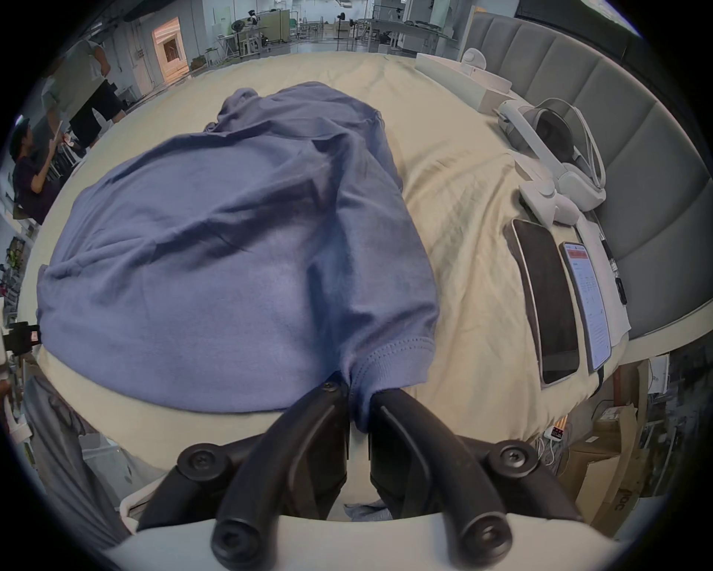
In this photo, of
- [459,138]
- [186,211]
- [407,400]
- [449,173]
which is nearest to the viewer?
[407,400]

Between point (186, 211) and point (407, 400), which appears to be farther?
point (186, 211)

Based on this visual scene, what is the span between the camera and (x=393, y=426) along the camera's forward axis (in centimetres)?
6.3

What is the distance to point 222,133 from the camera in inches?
6.90

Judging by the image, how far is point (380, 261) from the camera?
0.12m

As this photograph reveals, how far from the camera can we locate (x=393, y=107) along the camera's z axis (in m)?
0.24

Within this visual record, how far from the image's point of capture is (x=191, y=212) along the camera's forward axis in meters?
0.14

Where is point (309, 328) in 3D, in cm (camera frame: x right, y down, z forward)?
(-2.7, 2.5, 12.0)

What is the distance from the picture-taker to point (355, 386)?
93mm

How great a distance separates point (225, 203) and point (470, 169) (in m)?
0.25

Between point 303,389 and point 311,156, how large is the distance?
0.583ft

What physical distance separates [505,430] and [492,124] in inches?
19.31

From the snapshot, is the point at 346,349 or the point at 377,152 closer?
the point at 346,349

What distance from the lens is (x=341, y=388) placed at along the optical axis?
0.09 meters

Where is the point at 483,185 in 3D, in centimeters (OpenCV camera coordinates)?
(13.7, -10.8, 18.5)

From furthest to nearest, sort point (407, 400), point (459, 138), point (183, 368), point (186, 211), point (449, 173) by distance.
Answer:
point (459, 138)
point (449, 173)
point (186, 211)
point (183, 368)
point (407, 400)

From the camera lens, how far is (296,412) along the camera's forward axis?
69 millimetres

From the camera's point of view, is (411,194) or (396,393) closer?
(396,393)

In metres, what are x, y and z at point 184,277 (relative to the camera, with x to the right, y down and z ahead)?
(-0.127, -0.006, 0.122)

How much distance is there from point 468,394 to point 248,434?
0.451 feet

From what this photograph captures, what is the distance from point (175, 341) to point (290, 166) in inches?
6.24

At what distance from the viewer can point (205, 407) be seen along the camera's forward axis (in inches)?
3.75

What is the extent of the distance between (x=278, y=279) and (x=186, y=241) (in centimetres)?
8.5
